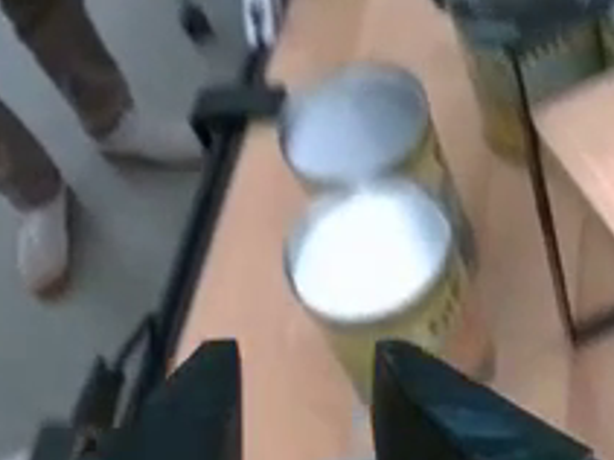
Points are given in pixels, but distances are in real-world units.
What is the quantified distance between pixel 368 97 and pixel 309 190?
0.162 ft

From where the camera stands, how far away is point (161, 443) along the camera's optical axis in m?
0.076

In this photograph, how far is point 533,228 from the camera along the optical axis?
0.471m

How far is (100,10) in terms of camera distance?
7.043 ft

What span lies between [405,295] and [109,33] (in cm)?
185.0

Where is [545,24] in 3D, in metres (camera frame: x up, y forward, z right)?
(0.065, 0.304, 0.075)

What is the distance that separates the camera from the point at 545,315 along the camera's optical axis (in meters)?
0.441

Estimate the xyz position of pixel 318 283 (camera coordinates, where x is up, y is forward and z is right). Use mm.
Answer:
(-21, 369, 3)

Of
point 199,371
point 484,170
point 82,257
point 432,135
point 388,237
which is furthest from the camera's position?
point 82,257

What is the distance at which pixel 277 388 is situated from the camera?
461 mm

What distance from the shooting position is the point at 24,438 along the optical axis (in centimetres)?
150.7

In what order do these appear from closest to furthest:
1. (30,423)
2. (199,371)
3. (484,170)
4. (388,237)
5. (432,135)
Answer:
(199,371) < (388,237) < (432,135) < (484,170) < (30,423)

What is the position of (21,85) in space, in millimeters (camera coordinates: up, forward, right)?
(328, 2084, -652)

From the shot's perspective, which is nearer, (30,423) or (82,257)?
(30,423)

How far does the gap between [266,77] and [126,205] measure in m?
1.203

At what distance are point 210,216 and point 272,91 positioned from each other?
9.2 centimetres

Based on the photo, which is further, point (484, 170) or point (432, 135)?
point (484, 170)

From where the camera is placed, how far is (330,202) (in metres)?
0.387

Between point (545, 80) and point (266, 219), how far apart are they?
0.763 feet

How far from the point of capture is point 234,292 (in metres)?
0.503

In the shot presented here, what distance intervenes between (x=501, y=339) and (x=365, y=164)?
111 millimetres

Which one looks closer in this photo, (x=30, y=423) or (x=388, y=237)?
(x=388, y=237)

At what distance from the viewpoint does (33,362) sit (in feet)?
5.228
